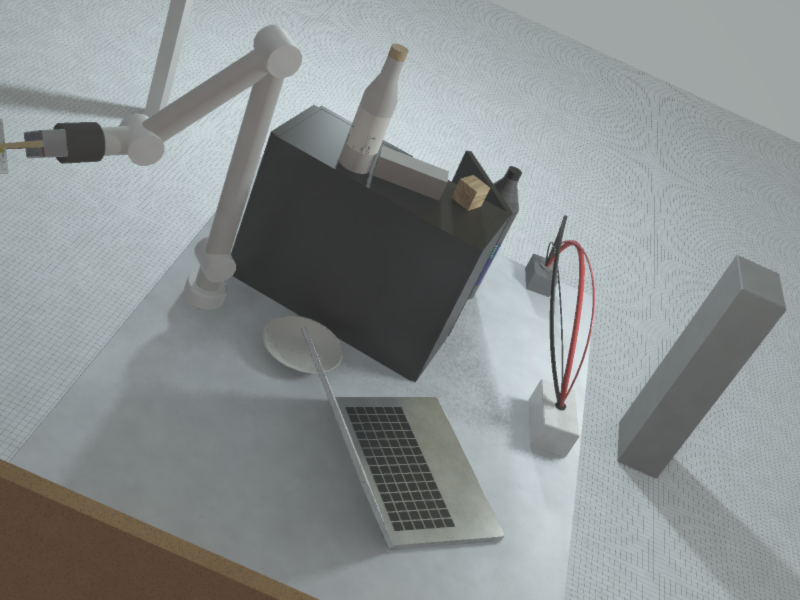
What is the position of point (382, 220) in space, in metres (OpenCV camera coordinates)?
(-0.031, -0.139, 1.716)

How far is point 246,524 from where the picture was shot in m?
1.457

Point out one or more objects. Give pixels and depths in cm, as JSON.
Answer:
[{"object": "plate", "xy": [294, 346], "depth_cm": 180.1}, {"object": "cube", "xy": [470, 192], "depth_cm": 174.9}]

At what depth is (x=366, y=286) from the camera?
179.2 cm

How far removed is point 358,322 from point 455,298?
20.8 centimetres

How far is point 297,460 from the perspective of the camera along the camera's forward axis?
159.2cm

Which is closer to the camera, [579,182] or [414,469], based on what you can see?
[414,469]

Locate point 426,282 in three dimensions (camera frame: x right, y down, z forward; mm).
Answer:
(47, -31, 1739)

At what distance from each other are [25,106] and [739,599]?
2.772 metres

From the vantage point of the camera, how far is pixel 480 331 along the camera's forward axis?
6.753ft

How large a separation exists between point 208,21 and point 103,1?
1.519 ft

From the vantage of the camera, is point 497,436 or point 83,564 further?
point 497,436

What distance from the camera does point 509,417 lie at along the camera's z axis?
73.75 inches

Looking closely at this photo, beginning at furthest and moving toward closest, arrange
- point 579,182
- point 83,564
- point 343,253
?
1. point 579,182
2. point 343,253
3. point 83,564

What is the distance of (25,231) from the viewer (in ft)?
9.427

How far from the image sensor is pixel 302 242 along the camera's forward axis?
70.96 inches

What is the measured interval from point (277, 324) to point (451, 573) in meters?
0.564

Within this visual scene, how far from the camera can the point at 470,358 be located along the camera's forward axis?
1.973m
